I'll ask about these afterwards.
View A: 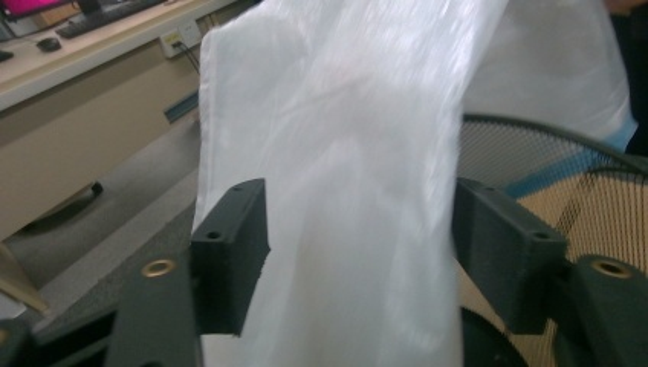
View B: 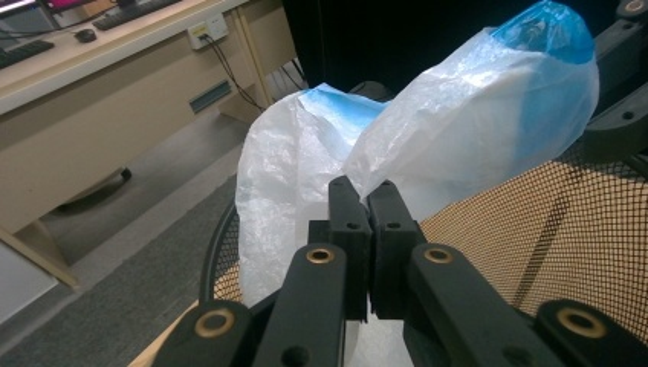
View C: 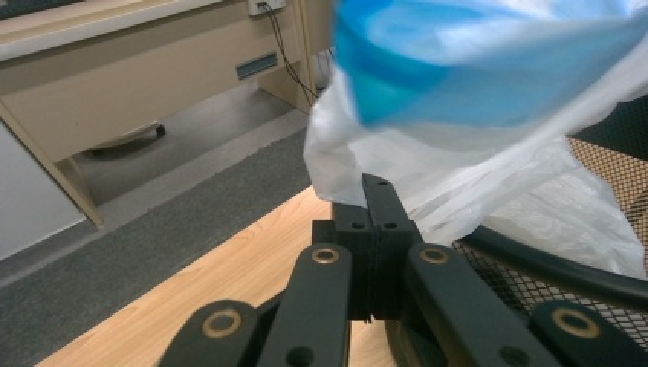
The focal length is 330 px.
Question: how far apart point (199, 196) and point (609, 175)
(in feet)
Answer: 4.4

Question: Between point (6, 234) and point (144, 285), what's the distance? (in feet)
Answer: 1.7

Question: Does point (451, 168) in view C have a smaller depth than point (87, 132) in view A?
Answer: yep

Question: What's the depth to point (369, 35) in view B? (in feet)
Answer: 4.2

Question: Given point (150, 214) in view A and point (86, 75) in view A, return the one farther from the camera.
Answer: point (150, 214) in view A

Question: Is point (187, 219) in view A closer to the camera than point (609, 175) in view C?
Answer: nope

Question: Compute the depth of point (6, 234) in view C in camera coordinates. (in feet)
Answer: 3.7

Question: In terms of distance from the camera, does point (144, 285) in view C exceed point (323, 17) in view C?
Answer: nope

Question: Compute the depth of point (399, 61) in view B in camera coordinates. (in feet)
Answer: 4.2

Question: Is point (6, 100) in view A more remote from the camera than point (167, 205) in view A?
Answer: nope

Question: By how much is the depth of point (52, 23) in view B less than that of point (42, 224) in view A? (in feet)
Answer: 0.8

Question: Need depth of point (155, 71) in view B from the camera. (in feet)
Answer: 4.2

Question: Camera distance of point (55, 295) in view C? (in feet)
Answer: 3.7

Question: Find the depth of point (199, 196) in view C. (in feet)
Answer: 4.7

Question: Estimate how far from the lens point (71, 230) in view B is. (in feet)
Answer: 5.1

